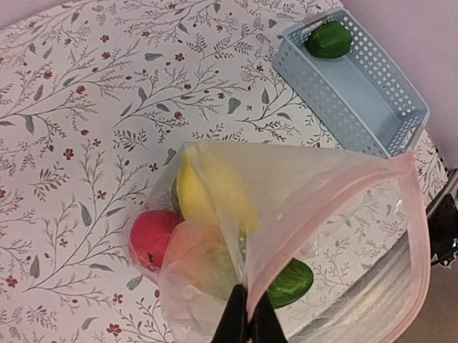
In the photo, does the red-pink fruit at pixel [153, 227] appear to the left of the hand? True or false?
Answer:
true
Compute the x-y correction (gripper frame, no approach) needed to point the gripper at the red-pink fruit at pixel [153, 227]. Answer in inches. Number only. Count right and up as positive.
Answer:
-4.1, -3.9
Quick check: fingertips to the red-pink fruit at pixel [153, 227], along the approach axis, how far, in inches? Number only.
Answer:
6.1
